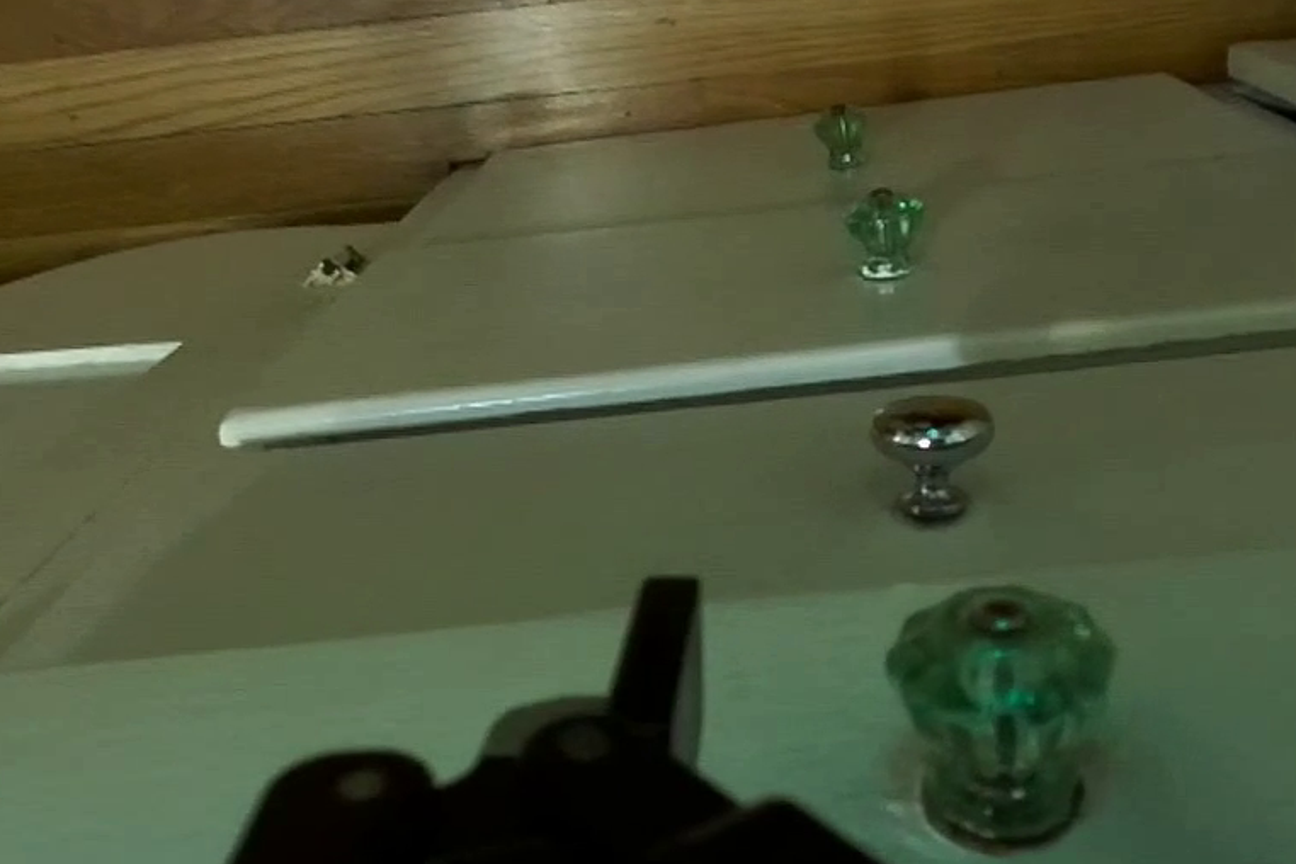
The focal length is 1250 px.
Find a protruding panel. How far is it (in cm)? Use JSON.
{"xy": [642, 296], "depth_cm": 49.2}
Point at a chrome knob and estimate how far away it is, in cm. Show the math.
Location: (934, 451)
Edge pixels: (932, 397), (932, 522)
Size in pixels = 522 - 397 = 125 px
True size: about 3.1 cm
Distance from the camera = focal length * true size / size in pixels = 1250 * 3.1 / 125 = 31.0 cm
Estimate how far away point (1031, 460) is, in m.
0.342
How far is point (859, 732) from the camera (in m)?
0.225
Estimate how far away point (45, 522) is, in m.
0.394
